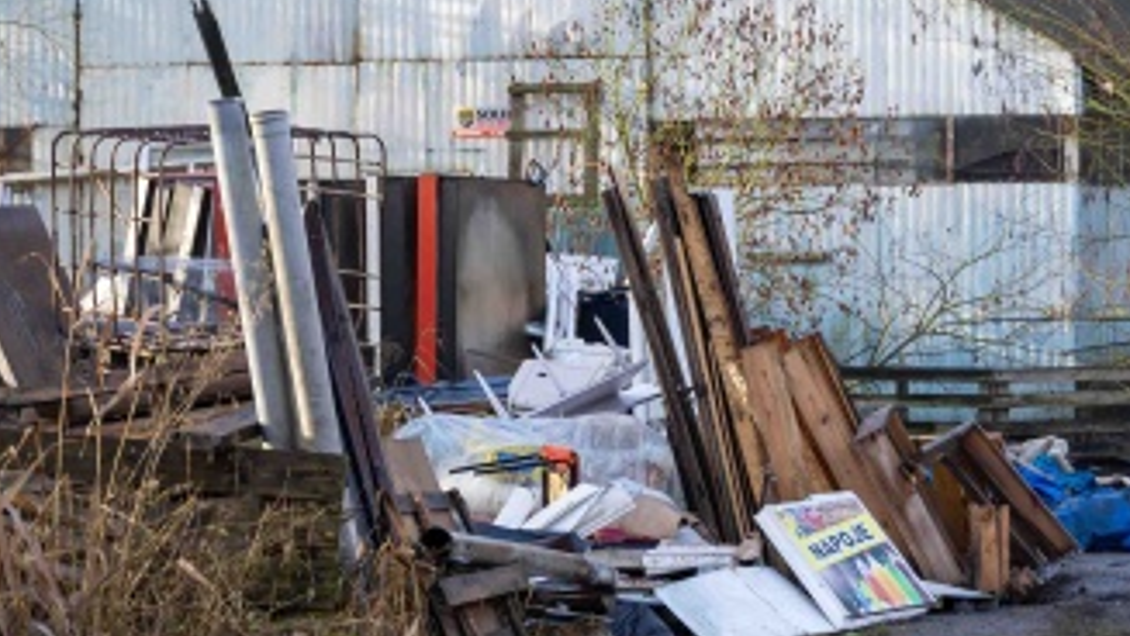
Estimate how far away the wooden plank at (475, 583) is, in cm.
1068.8
